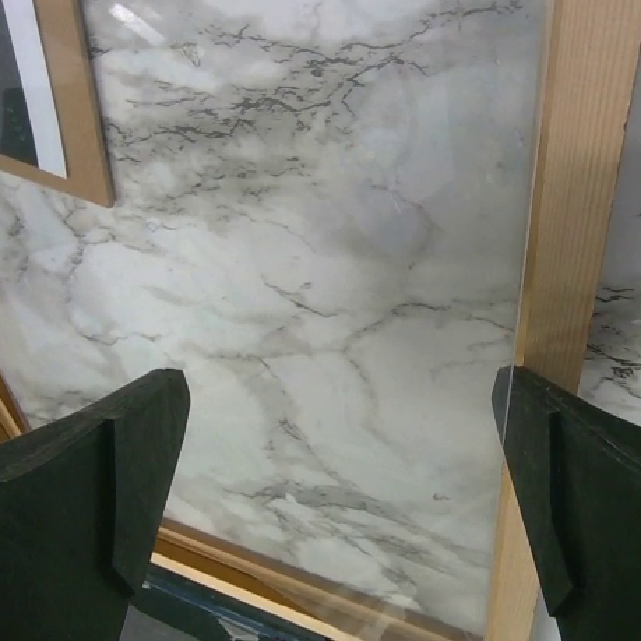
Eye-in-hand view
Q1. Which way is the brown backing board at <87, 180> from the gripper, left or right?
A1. left

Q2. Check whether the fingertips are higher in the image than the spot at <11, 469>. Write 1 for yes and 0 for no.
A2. 1

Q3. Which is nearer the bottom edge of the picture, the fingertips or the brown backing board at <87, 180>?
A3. the fingertips

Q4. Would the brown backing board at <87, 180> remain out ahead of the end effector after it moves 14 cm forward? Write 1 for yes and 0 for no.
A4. 0

